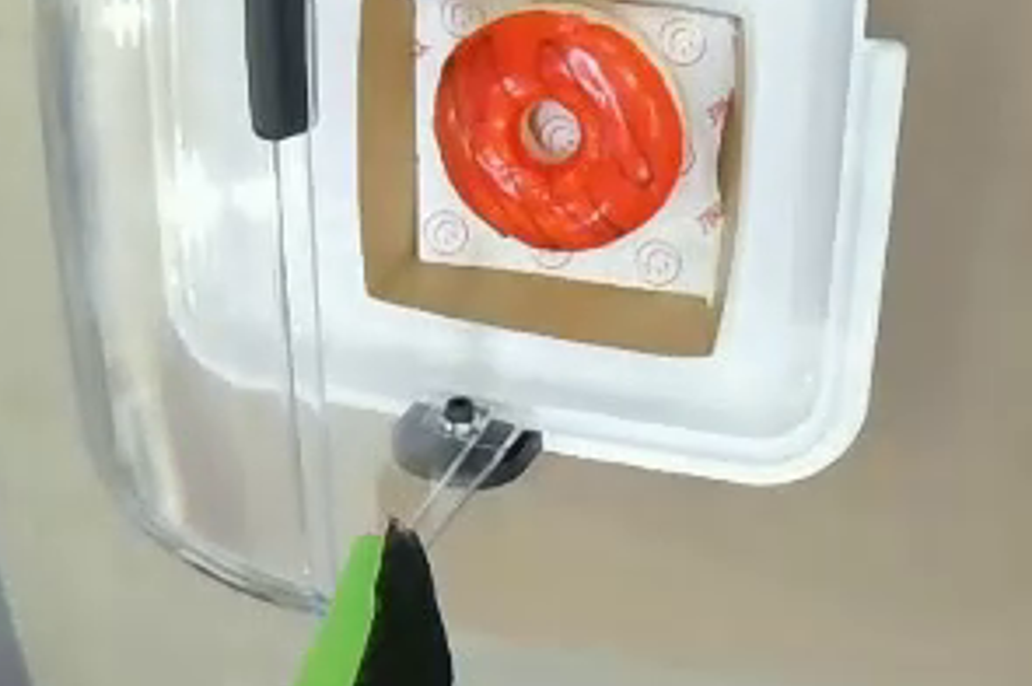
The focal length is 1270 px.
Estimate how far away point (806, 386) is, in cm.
48.8
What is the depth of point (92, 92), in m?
0.34
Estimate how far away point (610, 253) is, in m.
0.49
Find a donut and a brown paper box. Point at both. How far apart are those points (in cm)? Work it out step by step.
Donut: at (557, 124), depth ≈ 45.7 cm
Brown paper box: at (606, 316), depth ≈ 48.3 cm
Gap in the image plane ≈ 7.5 cm
Depth gap = 48.3 − 45.7 = 2.6 cm
Total distance = √(gap in the image plane² + depth gap²) = √(7.5² + 2.6²) = 7.9 cm
